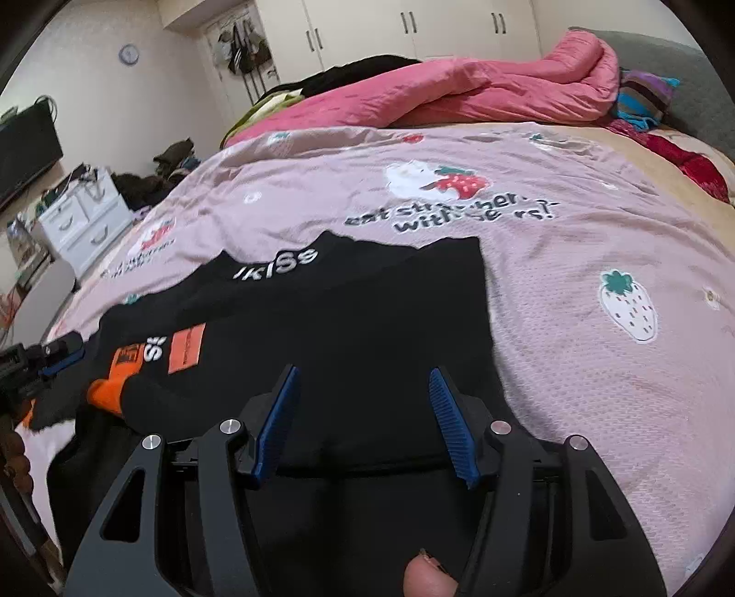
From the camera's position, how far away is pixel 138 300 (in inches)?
11.00

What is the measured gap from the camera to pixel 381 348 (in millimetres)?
176

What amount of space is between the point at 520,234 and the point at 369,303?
0.537 feet

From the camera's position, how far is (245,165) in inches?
21.27

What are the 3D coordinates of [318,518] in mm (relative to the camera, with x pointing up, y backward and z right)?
(-109, -109, -24)

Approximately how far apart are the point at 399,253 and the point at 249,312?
0.139m

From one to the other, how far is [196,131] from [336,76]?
2.316 meters

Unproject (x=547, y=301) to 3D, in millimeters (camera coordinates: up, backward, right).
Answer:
(0, -182, 138)

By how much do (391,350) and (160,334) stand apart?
23.2cm

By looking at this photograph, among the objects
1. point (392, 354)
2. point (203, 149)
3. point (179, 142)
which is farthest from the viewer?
point (203, 149)

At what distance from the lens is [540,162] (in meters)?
0.355

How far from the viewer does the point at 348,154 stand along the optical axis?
1.702ft

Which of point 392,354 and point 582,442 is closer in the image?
point 582,442

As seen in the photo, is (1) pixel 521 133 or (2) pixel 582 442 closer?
(2) pixel 582 442

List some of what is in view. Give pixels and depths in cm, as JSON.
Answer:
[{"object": "black garment", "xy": [348, 331], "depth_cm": 19.2}]

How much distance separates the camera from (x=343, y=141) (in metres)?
0.568

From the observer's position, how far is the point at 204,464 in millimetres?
56

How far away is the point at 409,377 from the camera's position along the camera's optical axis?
0.157 meters
